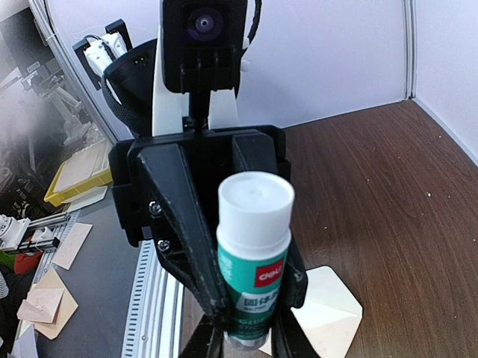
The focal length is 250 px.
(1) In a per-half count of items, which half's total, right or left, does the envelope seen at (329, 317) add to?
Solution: right
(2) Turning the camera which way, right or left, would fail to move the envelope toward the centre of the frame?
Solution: left
